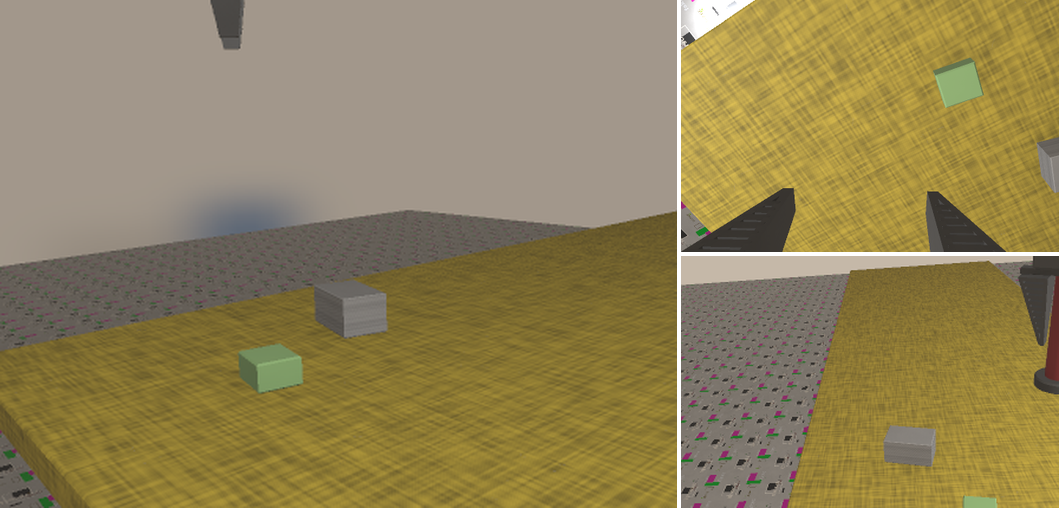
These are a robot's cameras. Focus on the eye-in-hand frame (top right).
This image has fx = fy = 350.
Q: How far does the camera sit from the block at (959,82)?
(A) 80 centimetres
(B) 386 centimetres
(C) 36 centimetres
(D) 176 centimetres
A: C
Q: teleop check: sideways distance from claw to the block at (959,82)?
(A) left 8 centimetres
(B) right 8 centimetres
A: B
